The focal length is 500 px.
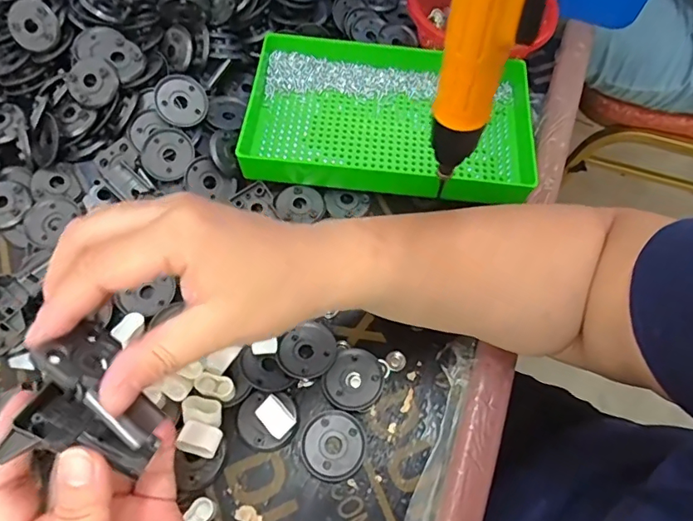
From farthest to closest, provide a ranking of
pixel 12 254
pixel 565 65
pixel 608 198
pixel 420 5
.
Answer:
pixel 608 198, pixel 565 65, pixel 420 5, pixel 12 254

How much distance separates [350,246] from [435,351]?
0.151 metres

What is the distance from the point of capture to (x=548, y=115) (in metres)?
0.477

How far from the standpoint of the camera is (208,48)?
435 mm

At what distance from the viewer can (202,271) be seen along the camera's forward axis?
0.719 ft

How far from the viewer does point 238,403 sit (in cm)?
34.3

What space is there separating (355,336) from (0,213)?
0.298 metres

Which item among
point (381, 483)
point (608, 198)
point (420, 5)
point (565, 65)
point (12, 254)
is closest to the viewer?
point (381, 483)

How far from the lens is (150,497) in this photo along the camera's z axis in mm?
261

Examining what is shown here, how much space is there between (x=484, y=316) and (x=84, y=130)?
0.354 meters

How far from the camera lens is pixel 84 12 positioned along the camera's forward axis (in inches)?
17.29

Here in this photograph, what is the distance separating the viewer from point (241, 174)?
423mm

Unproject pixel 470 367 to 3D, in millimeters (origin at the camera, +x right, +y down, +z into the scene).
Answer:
(90, 78, 364)

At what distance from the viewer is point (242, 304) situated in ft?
0.740

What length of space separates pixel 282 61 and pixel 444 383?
33.0 centimetres

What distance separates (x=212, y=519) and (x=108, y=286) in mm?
183

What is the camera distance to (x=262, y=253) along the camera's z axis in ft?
0.758

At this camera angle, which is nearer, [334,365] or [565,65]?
[334,365]

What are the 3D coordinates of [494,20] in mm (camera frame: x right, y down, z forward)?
(67, -109, 226)

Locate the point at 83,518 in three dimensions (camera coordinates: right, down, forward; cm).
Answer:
(-11.1, 10.9, 21.3)

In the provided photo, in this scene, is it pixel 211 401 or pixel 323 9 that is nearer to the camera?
pixel 211 401

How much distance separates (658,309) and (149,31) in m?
0.464
